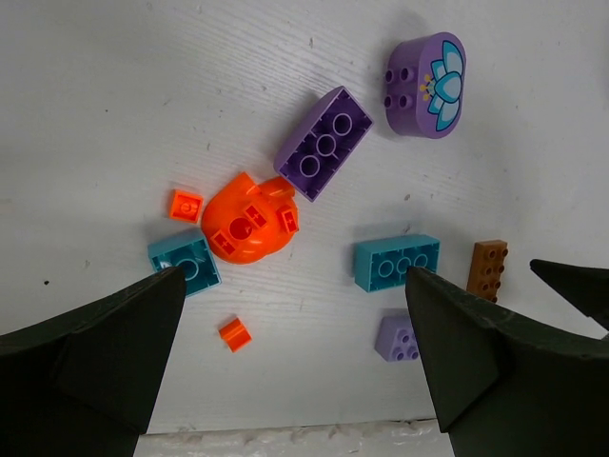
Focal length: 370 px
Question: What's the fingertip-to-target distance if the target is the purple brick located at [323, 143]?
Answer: 4.3 inches.

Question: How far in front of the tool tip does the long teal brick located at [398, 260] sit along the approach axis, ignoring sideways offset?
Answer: Close to 3.0 inches.

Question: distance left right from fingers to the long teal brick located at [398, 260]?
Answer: Should be 2.9 inches to the right.

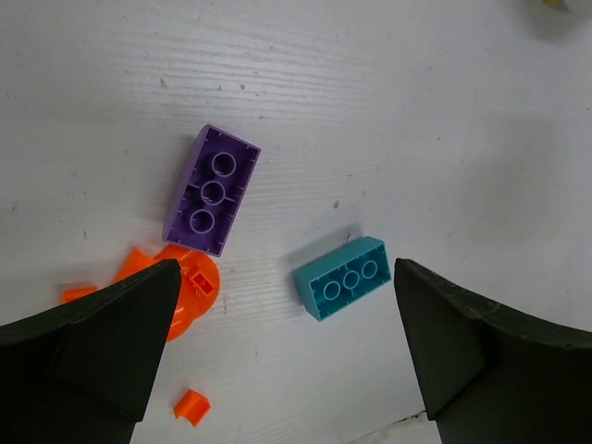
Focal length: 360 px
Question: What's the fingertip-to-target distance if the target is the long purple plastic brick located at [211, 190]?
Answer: 2.8 inches.

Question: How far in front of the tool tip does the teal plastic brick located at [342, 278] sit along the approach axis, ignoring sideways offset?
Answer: Close to 1.7 inches.

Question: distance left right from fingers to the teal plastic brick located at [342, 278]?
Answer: Should be 1.4 inches to the right.

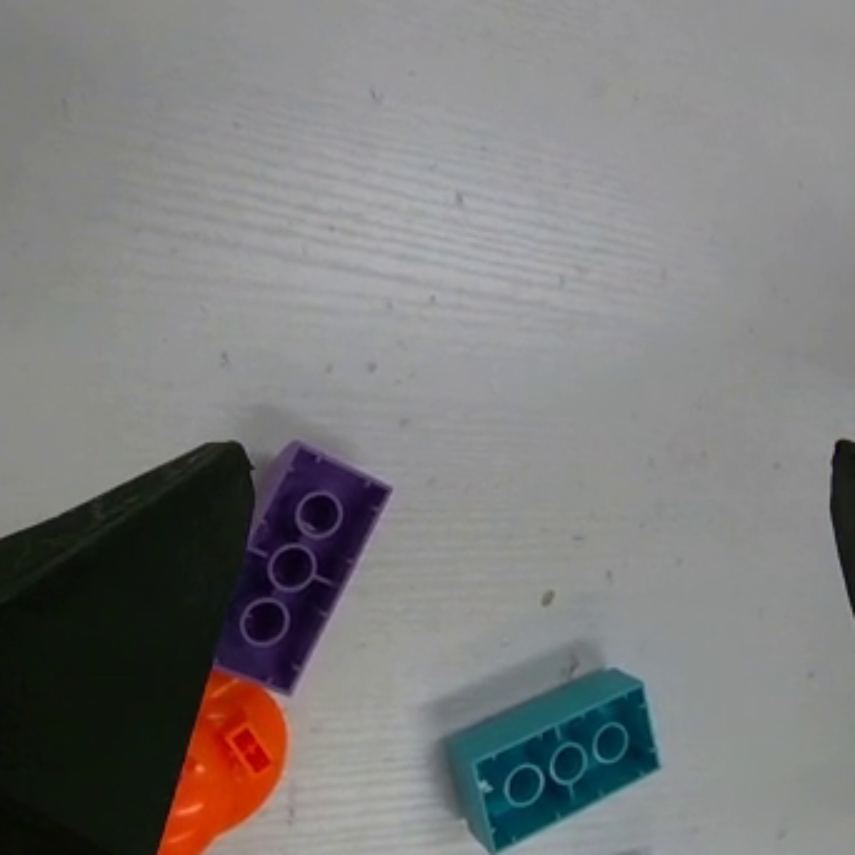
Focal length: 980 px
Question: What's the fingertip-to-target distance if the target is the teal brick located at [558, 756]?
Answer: 7.9 inches.

